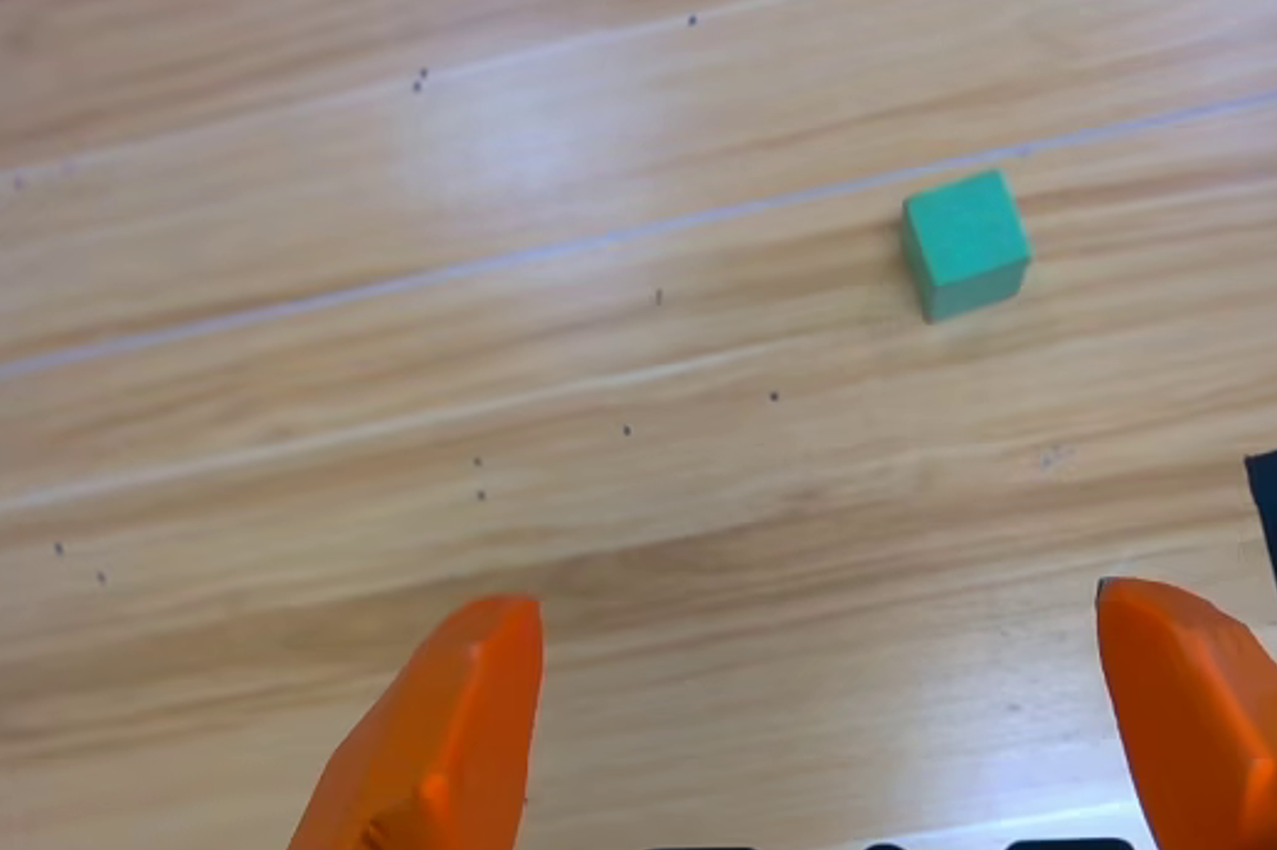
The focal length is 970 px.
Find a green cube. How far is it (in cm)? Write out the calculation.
Position in the image: (965, 240)
Edges: (947, 186), (985, 304)
Size in pixels = √((985 − 947)² + (304 − 186)²) = 124 px
Real size ≈ 5.0 cm
Depth = focal length × real size / size in pixels = 970 × 5.0 / 124 = 39.1 cm
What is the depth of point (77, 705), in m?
0.448
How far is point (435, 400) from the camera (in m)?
0.445
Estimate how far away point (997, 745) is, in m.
0.400
